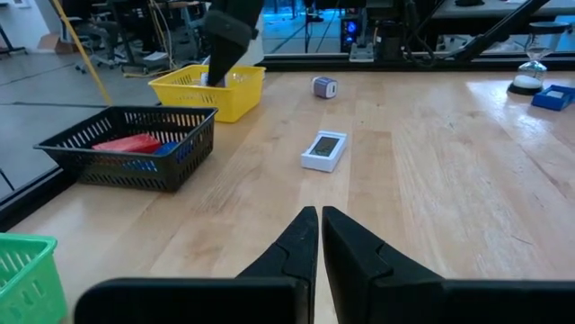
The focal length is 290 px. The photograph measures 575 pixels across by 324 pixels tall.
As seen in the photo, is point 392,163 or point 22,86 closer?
point 392,163

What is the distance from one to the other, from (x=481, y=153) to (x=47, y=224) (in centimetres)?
44.7

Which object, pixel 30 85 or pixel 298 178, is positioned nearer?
pixel 298 178

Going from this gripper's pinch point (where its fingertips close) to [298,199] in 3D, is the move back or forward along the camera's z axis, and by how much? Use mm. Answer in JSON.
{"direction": "forward", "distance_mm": 167}

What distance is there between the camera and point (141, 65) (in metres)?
3.437

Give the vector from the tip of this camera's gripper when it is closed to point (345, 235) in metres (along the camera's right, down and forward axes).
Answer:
(0.005, 0.000, -0.030)

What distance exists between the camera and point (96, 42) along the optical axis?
11.740ft

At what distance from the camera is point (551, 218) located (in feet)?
0.775

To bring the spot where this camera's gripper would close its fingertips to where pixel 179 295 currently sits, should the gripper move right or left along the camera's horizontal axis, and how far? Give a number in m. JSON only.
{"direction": "left", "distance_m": 0.024}

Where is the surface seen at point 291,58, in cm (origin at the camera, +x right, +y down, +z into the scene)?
(0.4, -24.4, 66.7)

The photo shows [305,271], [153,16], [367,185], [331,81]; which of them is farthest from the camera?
[153,16]

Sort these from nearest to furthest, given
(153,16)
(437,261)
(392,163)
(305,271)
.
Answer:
(305,271) → (437,261) → (392,163) → (153,16)

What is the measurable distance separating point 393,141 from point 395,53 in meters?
0.333

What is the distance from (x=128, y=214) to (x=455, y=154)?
13.65 inches

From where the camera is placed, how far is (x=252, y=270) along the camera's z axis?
0.200ft

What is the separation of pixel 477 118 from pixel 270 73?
415 mm

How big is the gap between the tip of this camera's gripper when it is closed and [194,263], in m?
0.148

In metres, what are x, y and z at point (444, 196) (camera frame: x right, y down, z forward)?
(0.142, 0.028, 0.267)

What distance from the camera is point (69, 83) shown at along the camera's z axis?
3.406 metres

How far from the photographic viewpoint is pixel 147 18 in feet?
11.031

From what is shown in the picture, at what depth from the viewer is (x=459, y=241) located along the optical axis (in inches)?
8.75

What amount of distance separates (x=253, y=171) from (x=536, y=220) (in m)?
0.259

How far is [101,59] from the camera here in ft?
11.736

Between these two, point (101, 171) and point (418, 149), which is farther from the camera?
point (418, 149)

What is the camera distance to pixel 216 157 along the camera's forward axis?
0.353 m

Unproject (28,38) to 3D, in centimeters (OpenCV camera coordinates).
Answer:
(-373.7, -182.0, 412.6)

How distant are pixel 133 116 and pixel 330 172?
25.8 centimetres
